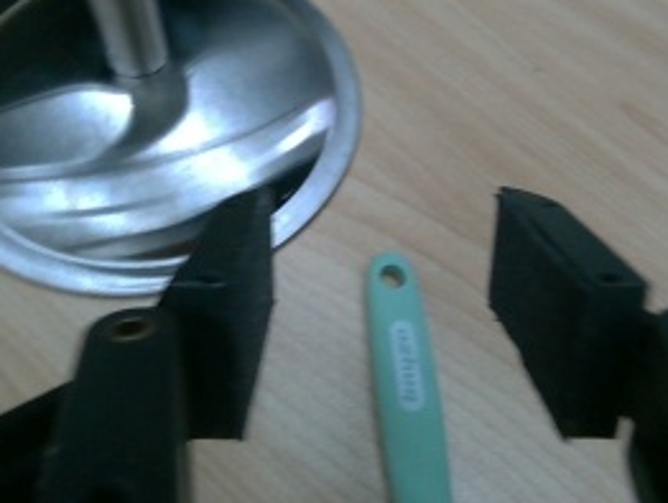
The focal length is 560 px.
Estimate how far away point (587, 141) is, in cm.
20.7
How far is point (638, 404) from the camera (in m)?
0.07
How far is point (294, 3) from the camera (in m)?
0.22
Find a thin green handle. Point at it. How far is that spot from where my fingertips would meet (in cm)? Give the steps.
Where the fingertips would meet: pixel (382, 228), depth ≈ 11.2 cm
Thin green handle: pixel (406, 381), depth ≈ 15.1 cm
Ahead = object depth - fingertip depth = 15.1 - 11.2 = 3.9 cm
Right of the fingertips ≈ 1.0 cm
Down from the fingertips ≈ 4.4 cm
Distance = √(ahead² + right² + down²) = √(3.9² + 1.0² + 4.4²) = 6.0 cm
